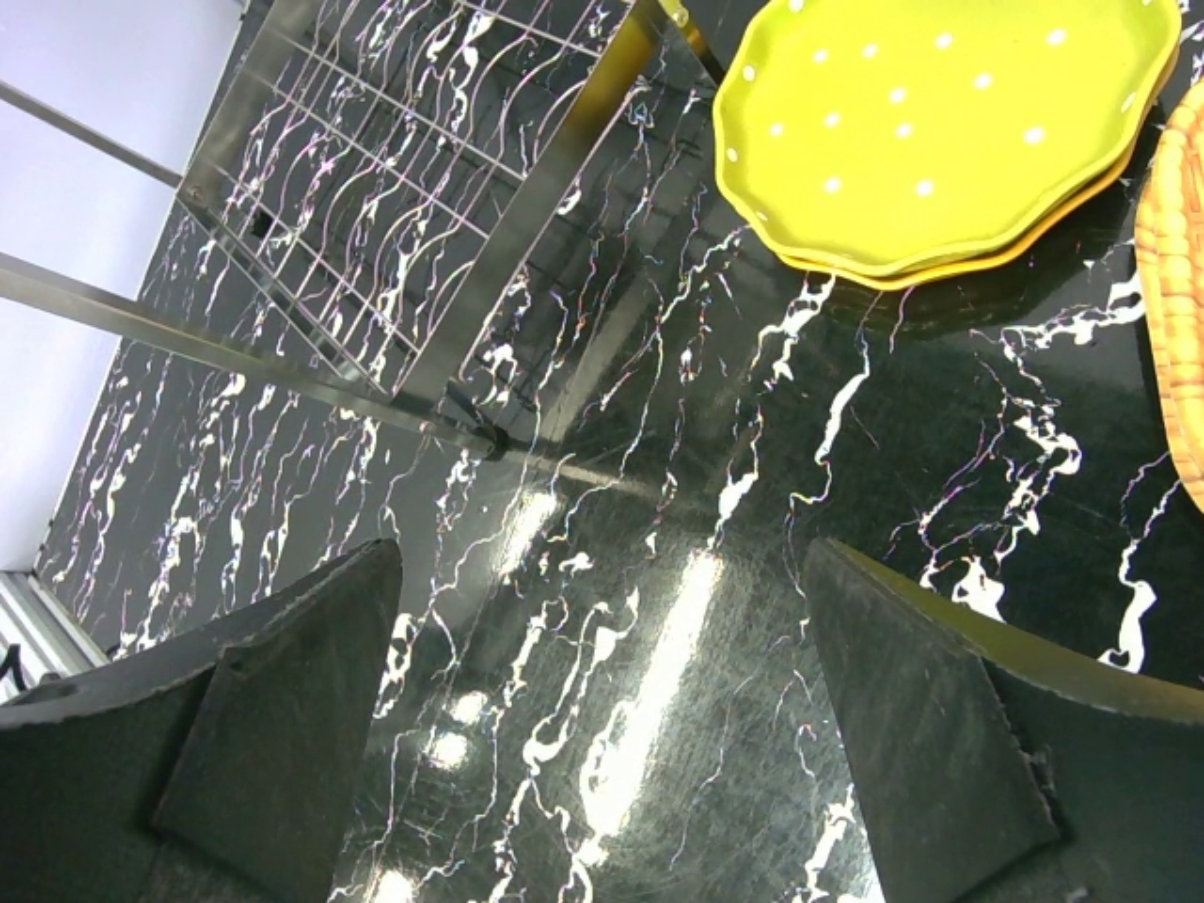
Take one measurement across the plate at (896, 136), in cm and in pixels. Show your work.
Actual size ≈ 18.1 cm
Opposite edges: (717, 138), (1131, 138)
Size in pixels = 1131 - 717 = 414 px
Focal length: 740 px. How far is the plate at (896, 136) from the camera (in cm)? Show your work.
Depth = focal length * actual size / size in pixels = 740 * 18.1 / 414 = 32.4 cm
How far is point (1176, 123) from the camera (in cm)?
27.6
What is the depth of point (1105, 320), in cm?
31.1
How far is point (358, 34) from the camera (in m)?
0.65
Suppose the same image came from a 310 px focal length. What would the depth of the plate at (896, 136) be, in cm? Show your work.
Depth = focal length * actual size / size in pixels = 310 * 18.1 / 414 = 13.6 cm
